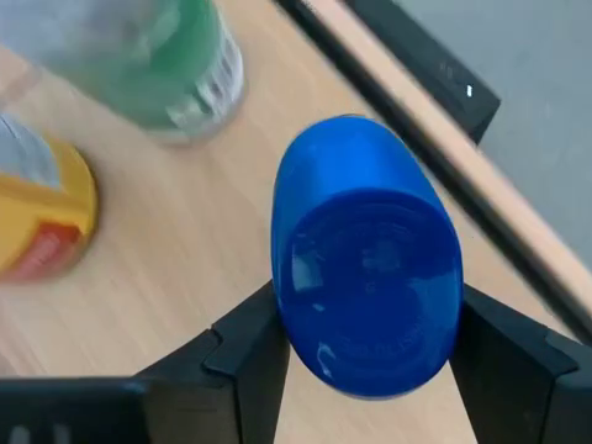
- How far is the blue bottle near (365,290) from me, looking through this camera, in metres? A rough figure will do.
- 0.08 m
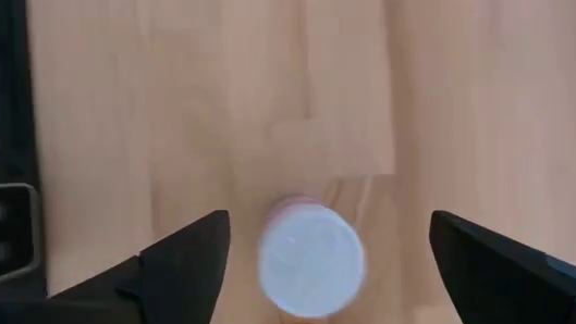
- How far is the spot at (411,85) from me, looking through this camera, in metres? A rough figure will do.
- 0.20 m
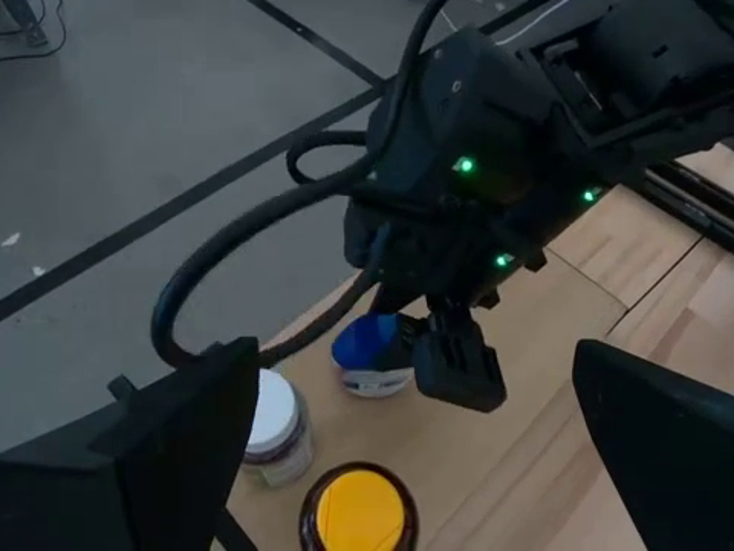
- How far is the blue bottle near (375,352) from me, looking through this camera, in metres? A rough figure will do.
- 0.35 m
